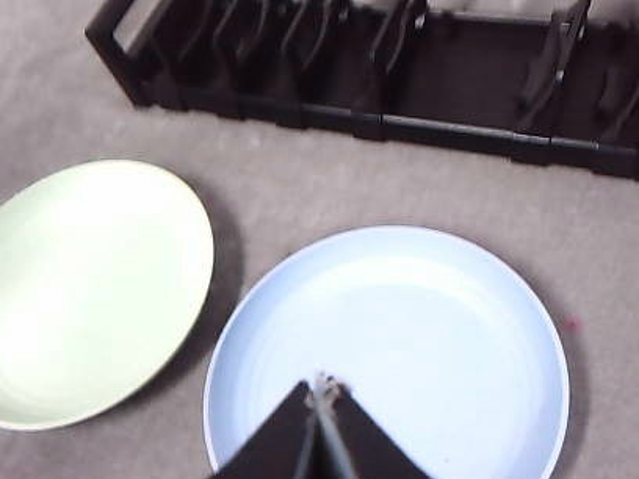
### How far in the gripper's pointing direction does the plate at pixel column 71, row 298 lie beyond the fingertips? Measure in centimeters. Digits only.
33.9

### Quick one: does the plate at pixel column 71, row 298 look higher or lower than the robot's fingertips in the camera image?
Higher.

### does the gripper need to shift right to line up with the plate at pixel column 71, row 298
No.

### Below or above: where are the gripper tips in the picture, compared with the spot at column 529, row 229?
Below.

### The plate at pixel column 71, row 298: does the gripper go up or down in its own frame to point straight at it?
down

